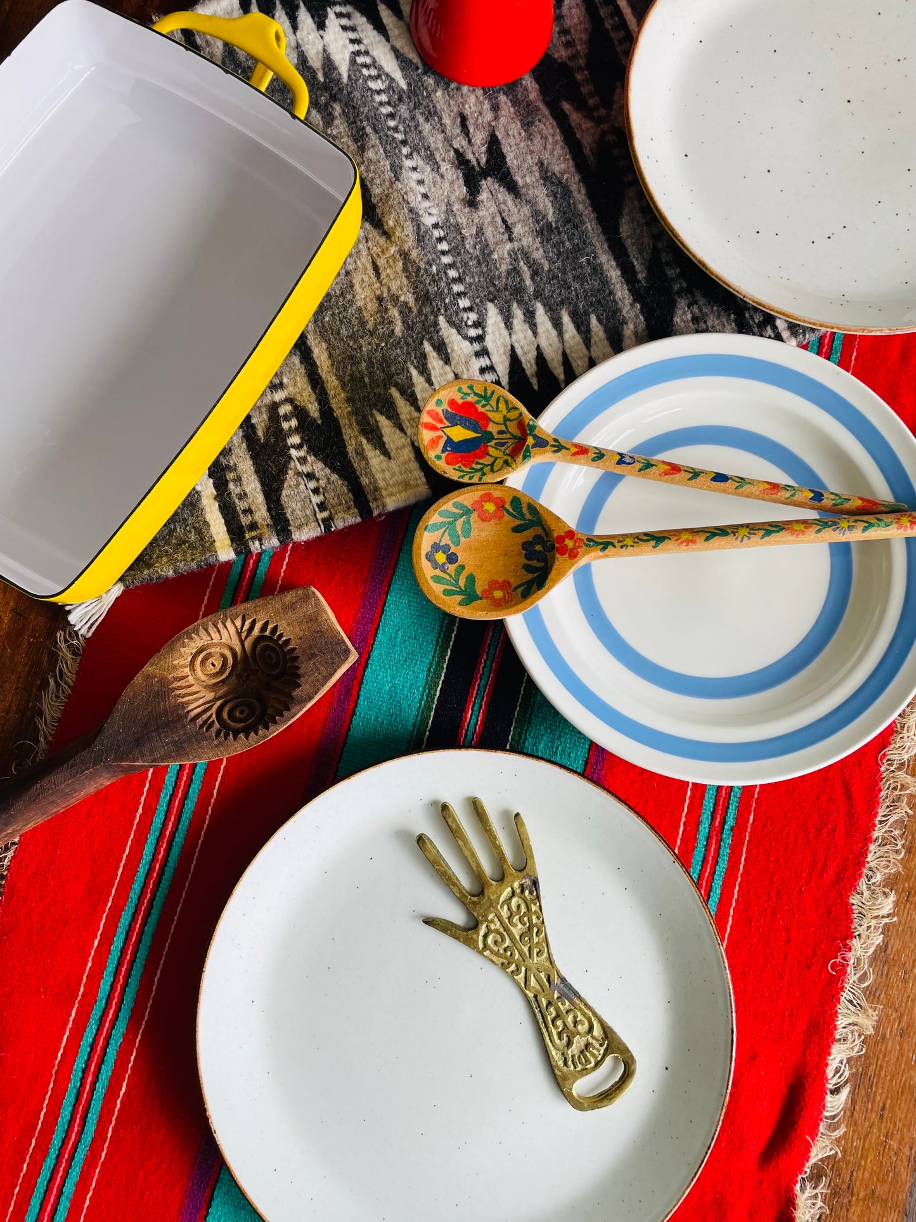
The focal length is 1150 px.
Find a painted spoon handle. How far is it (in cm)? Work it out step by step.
Pixel: (709, 478)
Opposite edges: (536, 449), (899, 511)
Apparent size = sqrt((899 - 536)^2 + (511 - 449)^2) = 368 px
Real size: about 17.3 cm
Depth = focal length * real size / apparent size = 1150 * 17.3 / 368 = 54.1 cm
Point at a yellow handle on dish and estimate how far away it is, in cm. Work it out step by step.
Pixel: (251, 44)
Opposite edges: (172, 13), (308, 87)
Apparent size = sqrt((308 - 172)^2 + (87 - 13)^2) = 155 px
Real size: about 7.1 cm
Depth = focal length * real size / apparent size = 1150 * 7.1 / 155 = 52.7 cm
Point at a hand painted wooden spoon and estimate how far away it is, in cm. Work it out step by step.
Pixel: (518, 441)
Opposite edges: (423, 423), (899, 511)
Apparent size = sqrt((899 - 423)^2 + (511 - 423)^2) = 484 px
Real size: about 22.8 cm
Depth = focal length * real size / apparent size = 1150 * 22.8 / 484 = 54.2 cm
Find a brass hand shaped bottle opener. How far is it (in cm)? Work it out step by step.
Pixel: (529, 959)
Opposite edges: (444, 803), (612, 1101)
Apparent size = sqrt((612 - 444)^2 + (1101 - 803)^2) = 342 px
Real size: about 16.7 cm
Depth = focal length * real size / apparent size = 1150 * 16.7 / 342 = 56.2 cm
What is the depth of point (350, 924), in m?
0.57
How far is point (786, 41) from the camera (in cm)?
57.8
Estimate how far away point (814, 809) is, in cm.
59.1
